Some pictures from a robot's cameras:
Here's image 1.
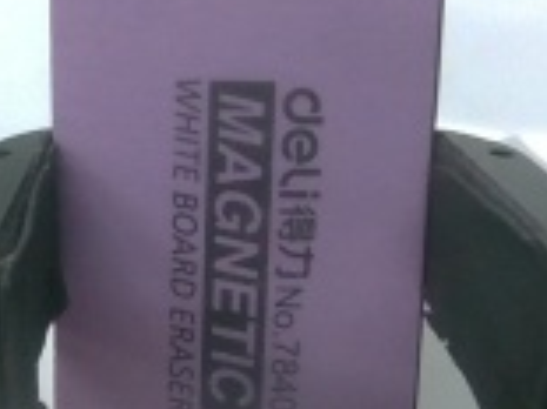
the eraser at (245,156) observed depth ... 8.8 centimetres
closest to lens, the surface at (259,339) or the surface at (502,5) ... The surface at (259,339)
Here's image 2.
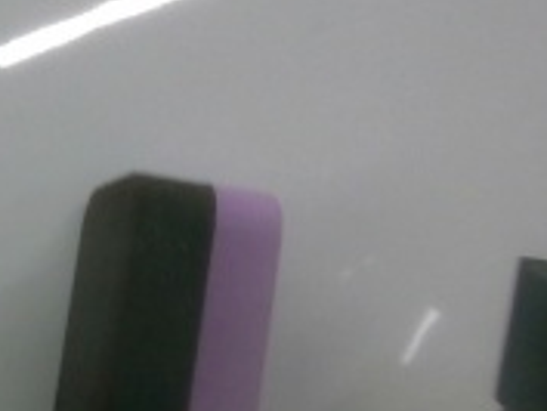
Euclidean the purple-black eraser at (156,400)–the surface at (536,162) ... 14.2 centimetres
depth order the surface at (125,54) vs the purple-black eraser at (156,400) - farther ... The surface at (125,54)
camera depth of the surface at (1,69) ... 14.5 centimetres
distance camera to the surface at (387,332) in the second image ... 18.6 centimetres
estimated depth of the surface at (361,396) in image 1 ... 9.2 centimetres
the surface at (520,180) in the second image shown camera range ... 20.8 centimetres
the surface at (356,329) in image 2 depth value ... 18.1 centimetres
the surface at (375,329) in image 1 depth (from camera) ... 9.2 centimetres
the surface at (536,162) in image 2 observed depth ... 21.1 centimetres
